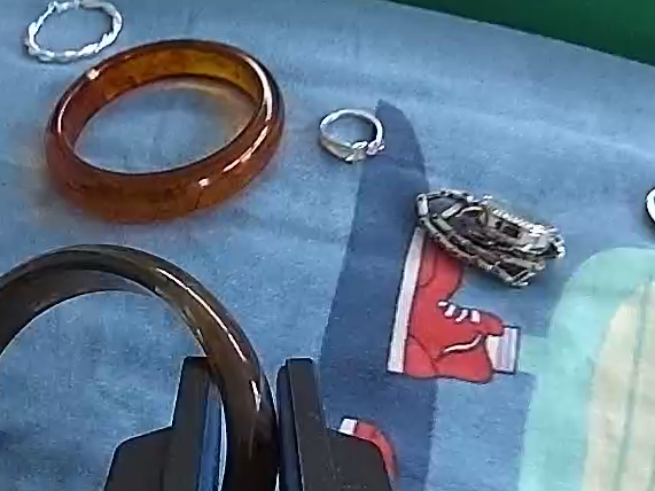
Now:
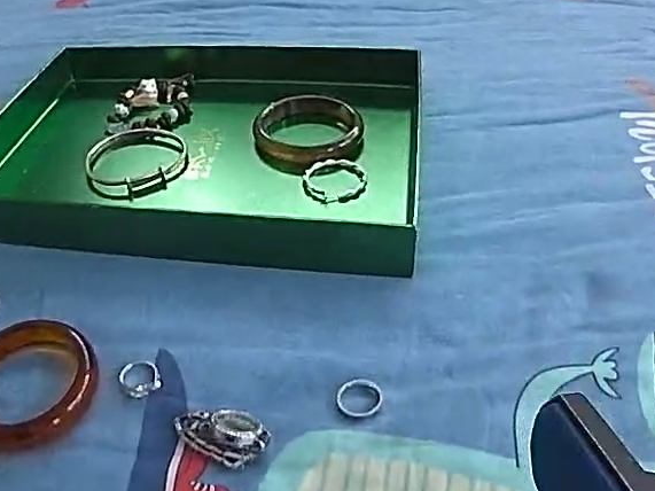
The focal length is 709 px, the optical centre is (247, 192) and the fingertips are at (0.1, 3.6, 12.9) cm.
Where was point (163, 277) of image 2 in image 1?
[372, 15]
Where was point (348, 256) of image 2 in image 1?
[627, 30]
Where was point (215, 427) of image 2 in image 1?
[489, 215]
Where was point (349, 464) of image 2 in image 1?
out of view
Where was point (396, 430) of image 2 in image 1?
out of view
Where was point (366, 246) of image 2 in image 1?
out of view
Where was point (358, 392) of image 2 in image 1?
out of view
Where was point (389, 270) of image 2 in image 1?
out of view
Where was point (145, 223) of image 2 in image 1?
out of view
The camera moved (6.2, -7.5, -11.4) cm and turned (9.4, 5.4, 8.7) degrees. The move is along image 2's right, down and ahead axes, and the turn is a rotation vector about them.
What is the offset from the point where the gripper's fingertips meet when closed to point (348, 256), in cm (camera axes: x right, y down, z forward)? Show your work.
In image 1: (627, 30)
Lens distortion: too large to triangulate
Estimated depth ≈ 37.1 cm
Right of the camera = (x − centre x) × depth ÷ focal length = (348 − 247) × 37.1 ÷ 709 = 5.3 cm
Down from the camera = (y − centre y) × depth ÷ focal length = (256 − 192) × 37.1 ÷ 709 = 3.3 cm
From the fingertips = (right, down, depth) − fingertips = (5.3, 3.3, 37.1) − (0.1, 3.6, 12.9) = (5.2, -0.3, 24.2) cm
Between the fingers? no
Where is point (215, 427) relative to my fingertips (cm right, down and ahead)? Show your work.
In image 1: (489, 215)
Lens distortion: small
Without the rotation = (489, 215) rotated by (-9.4, -5.4, -8.7) degrees = (429, 299)
Parallax in x = 429 − 215 = 214 px
Pixels from centre = 429 − 247 = 182 px
Depth = (focal length × move right − pixels from centre × move ahead) ÷ parallax = (709 × 6.2 − 182 × (-11.4)) ÷ 214 = (4395.8 − (-2074.8)) ÷ 214 = 6470.6 ÷ 214 = 30.2 cm
Right of the camera ≈ -1.4 cm
Down from the camera ≈ 10.4 cm
From the fingertips = (right, down, depth) − fingertips = (-1.4, 10.4, 30.2) − (0.1, 3.6, 12.9) = (-1.5, 6.8, 17.3) cm
Between the fingers? no
